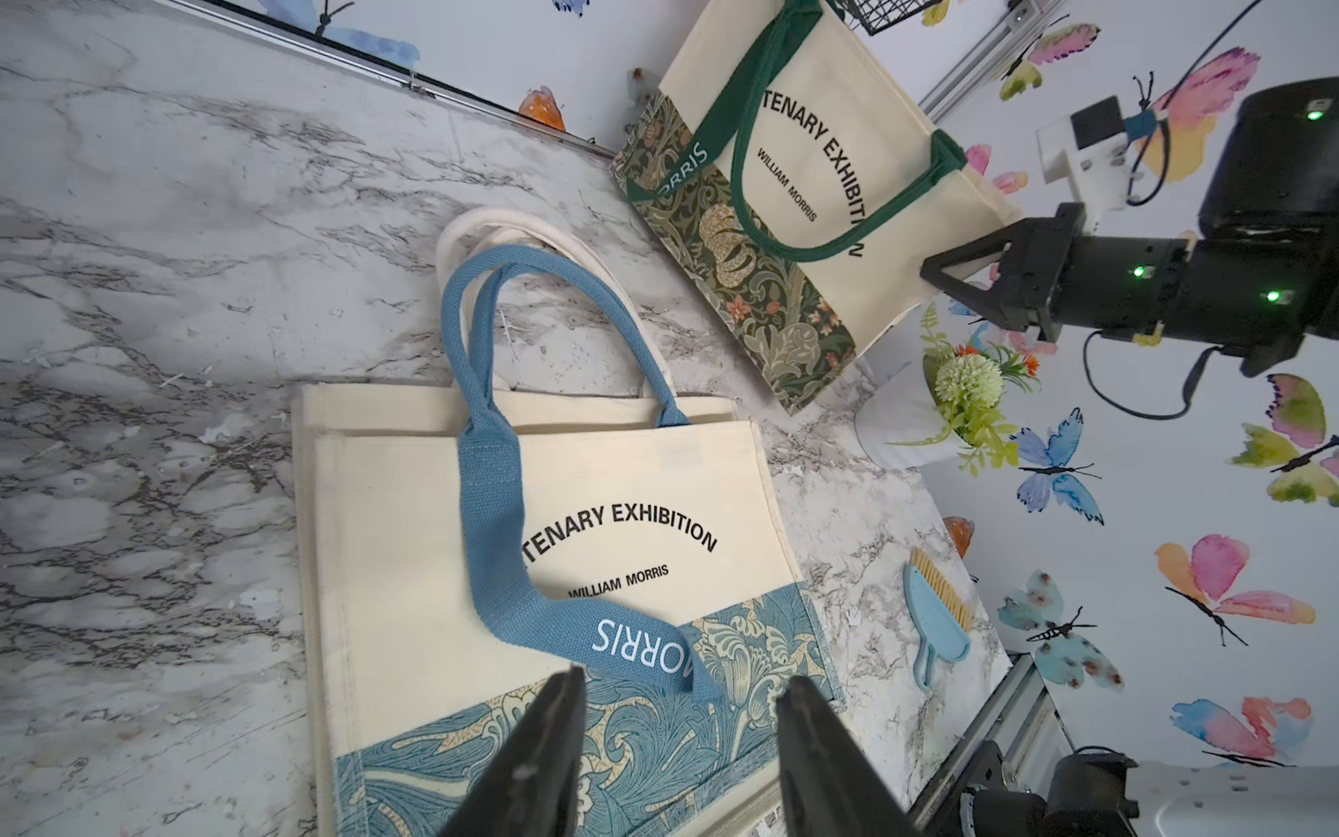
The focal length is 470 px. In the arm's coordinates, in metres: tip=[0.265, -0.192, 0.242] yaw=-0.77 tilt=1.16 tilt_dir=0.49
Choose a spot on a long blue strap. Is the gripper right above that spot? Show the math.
Long blue strap: at (593, 632)
Going straight down, the gripper lands at: (440, 735)
Error right in the picture: about 0.077 m
Error up in the picture: about 0.054 m
Picture right, in the arm's axes = (cos(yaw), sin(yaw)) = (cos(-0.77), sin(-0.77)) = (0.718, -0.696)
Picture up, in the arm's axes = (-sin(yaw), cos(yaw)) = (0.696, 0.718)
Move = error right * picture right + error up * picture up = 0.077 * (0.718, -0.696) + 0.054 * (0.696, 0.718) = (0.093, -0.015) m
Goal = tip + move = (0.265, -0.192) + (0.093, -0.015) = (0.358, -0.207) m
Length of the move = sqrt(0.093^2 + (-0.015)^2) = 0.094 m
Lined up (within 0.02 m)? 0.094 >= 0.02, so no
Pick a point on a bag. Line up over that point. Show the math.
Bag: at (867, 193)
Going straight down, the gripper lands at: (440, 735)
Error right in the picture: about 0.195 m
Error up in the picture: about 0.352 m
Picture right, in the arm's axes = (cos(yaw), sin(yaw)) = (cos(-0.77), sin(-0.77)) = (0.718, -0.696)
Picture up, in the arm's axes = (-sin(yaw), cos(yaw)) = (0.696, 0.718)
Move = error right * picture right + error up * picture up = 0.195 * (0.718, -0.696) + 0.352 * (0.696, 0.718) = (0.385, 0.117) m
Goal = tip + move = (0.265, -0.192) + (0.385, 0.117) = (0.650, -0.075) m
Length of the move = sqrt(0.385^2 + 0.117^2) = 0.402 m
Lined up to begin with (within 0.02 m)? 0.402 >= 0.02, so no
